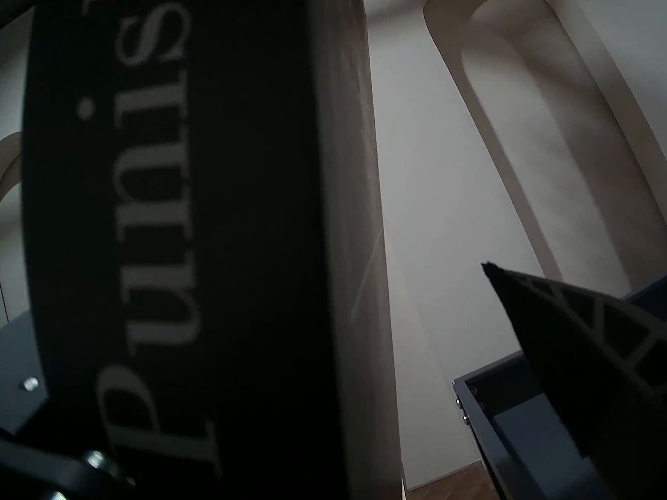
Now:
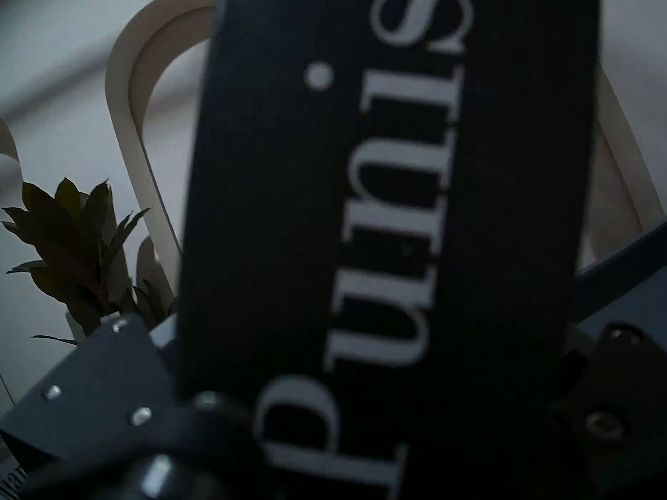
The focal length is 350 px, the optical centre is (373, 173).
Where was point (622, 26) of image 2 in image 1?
[656, 61]
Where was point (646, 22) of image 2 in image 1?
out of view
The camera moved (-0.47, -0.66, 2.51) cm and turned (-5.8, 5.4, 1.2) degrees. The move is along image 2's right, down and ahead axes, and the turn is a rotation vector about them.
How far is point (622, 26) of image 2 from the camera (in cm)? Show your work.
In image 1: (656, 61)
Lens distortion: too large to triangulate
Depth by eye ≈ 157.5 cm
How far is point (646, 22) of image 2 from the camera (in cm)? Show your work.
In image 1: out of view, so can't triangulate
Depth by eye ≈ 159.8 cm
